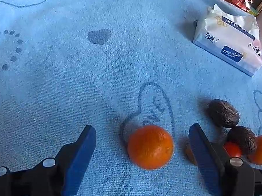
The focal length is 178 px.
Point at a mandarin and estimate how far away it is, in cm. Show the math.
Location: (150, 146)
Opposite edges: (128, 158), (172, 136)
Apparent size = √((172 − 128)² + (158 − 136)²) = 49 px
Real size ≈ 3.8 cm
Distance from the camera = focal length × real size ÷ apparent size = 178 × 3.8 ÷ 49 = 13.8 cm
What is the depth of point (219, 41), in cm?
24.9
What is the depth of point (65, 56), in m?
0.184
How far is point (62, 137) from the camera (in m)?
0.136
